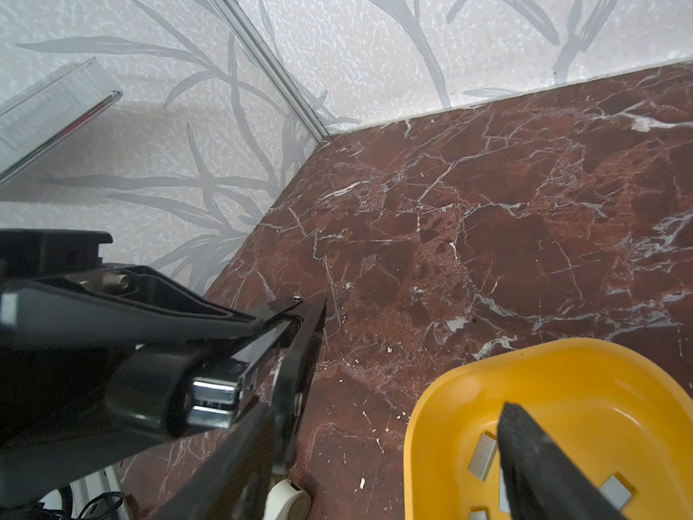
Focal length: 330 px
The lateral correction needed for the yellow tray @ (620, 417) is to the right.
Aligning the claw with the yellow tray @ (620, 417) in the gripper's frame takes 162 mm to the right and 118 mm down.
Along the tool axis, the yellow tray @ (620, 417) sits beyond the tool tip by 81 mm.
